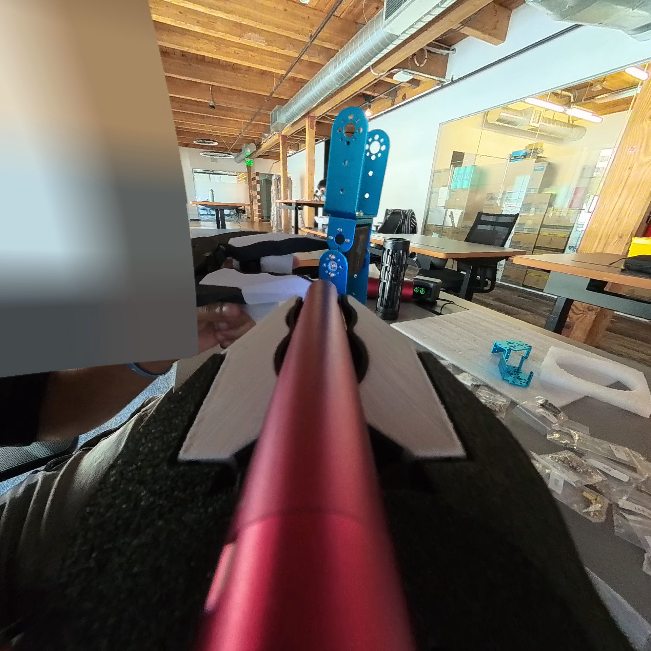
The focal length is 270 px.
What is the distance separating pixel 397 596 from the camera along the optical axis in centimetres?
4.1

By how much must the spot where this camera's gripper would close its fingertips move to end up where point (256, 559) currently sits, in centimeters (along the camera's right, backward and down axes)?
(-1.0, 10.8, 5.3)

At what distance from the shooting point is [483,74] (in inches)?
160.40

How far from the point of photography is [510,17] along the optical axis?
3.638 meters

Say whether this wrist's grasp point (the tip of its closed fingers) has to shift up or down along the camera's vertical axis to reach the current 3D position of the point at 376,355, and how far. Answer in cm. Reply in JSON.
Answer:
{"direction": "down", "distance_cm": 2.5}

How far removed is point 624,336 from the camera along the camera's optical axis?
250.5 cm

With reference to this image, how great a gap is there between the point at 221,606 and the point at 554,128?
5197 mm

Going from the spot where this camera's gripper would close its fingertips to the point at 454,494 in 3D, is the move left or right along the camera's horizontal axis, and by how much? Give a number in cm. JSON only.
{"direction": "right", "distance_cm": 2.7}

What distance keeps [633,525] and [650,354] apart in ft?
9.981

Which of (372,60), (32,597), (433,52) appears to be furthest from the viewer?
(433,52)

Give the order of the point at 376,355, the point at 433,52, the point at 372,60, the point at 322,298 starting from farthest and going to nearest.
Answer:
the point at 433,52 > the point at 372,60 > the point at 322,298 > the point at 376,355

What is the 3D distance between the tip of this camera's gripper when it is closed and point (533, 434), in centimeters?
33.3

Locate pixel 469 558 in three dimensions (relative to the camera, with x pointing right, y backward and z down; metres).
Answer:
(0.023, -0.044, 0.038)

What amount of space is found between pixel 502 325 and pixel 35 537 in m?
0.843

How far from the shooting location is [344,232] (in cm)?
21.0

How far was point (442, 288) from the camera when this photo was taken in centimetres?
235.6

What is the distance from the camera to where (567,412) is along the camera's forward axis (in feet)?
1.183

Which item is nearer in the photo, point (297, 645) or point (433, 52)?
point (297, 645)

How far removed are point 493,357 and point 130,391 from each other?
1.796 ft

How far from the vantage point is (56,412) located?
27.6 cm

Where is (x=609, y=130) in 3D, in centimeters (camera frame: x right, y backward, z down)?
(316.5, -304.1, -217.6)

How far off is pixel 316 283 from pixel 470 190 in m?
5.525

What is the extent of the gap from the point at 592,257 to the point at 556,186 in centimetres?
313.4

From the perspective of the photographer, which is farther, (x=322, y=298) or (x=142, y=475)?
(x=322, y=298)

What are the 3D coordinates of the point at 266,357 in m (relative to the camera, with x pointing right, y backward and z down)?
(-0.020, -0.092, 0.011)

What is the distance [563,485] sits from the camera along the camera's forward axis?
0.260 meters
